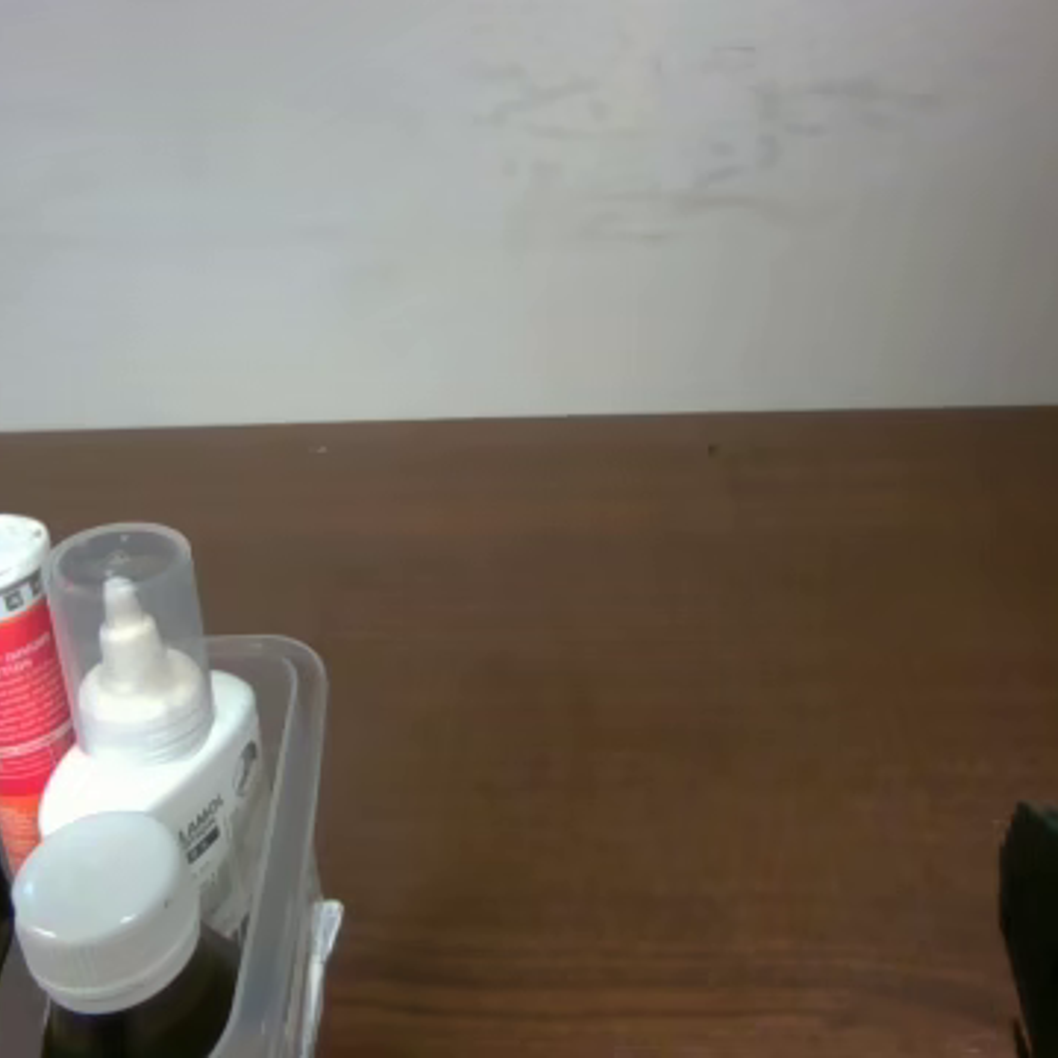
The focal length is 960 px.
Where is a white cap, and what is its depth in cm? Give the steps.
Position in the image: (104, 891)
Edge pixels: (65, 830), (149, 999)
Apparent size = √((149 - 65)² + (999 - 830)²) = 189 px
True size ≈ 3.3 cm
Distance from the camera = focal length · true size / apparent size = 960 · 3.3 / 189 = 16.8 cm
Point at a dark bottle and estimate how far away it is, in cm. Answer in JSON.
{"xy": [130, 965], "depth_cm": 16.0}
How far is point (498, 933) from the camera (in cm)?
28.7
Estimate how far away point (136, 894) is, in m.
0.163
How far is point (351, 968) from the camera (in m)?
0.278
